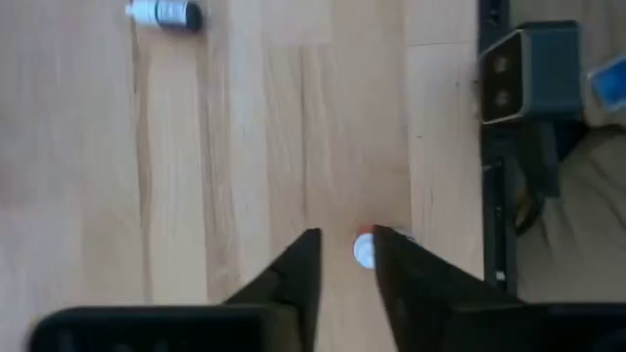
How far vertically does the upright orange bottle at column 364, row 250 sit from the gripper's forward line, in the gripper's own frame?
down 4.0 cm

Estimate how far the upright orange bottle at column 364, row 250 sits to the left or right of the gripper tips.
right 1.6 cm

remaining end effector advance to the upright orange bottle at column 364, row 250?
about 5.3 cm

